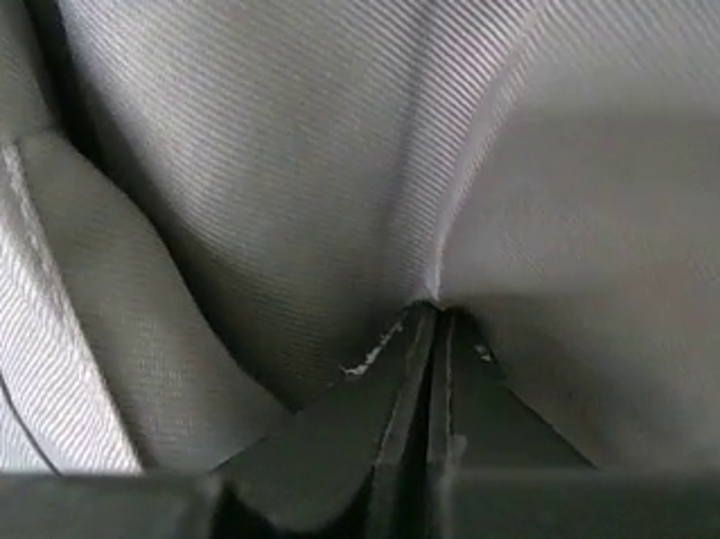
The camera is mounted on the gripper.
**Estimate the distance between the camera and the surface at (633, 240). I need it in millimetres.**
about 116 millimeters

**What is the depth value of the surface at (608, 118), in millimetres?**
about 107 millimeters

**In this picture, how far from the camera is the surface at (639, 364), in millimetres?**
about 125 millimeters

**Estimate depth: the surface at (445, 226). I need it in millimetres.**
about 128 millimeters

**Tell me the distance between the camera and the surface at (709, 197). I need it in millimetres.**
about 109 millimeters

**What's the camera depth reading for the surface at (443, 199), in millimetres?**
about 126 millimeters

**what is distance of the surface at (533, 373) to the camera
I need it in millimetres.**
about 135 millimeters

